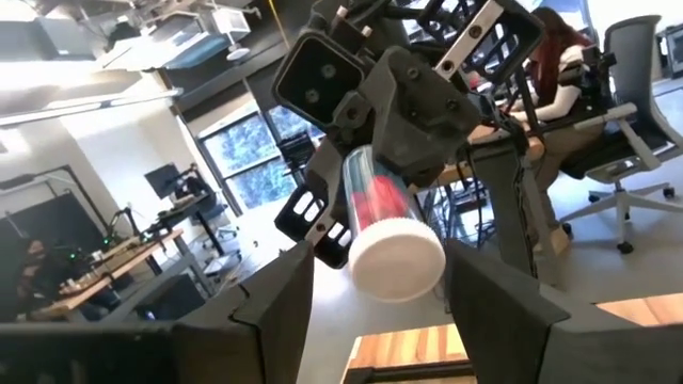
Q: Please report the distance between the lens and the point at (482, 154). No need to be exact. Tell me briefly.
A: About 0.5 m from the camera.
Q: I'd like the distance from the camera to the cap located at (395, 256). No need to be exact. Tell me briefly.
A: I'd estimate 0.1 m.
Q: Is the distance from the camera to the point at (644, 293) smaller than the distance from the camera to the point at (50, 171)?
A: Yes
Q: Say which is nearer to the lens: the point at (147, 283) or the point at (99, 272). Tell me briefly.
A: The nearer one is the point at (99, 272).
Q: Could you estimate how far the point at (228, 139) is from the camera? No need to be exact. Tell me briefly.
A: Close to 5.0 m.
Q: Please report the distance between the lens and the point at (323, 350). No need to be exact. Tell me briefly.
A: That's 2.2 m.
Q: What's the distance between the cap located at (395, 256) and the point at (482, 154)? No need to be exact. Tell me briefly.
A: approx 0.5 m
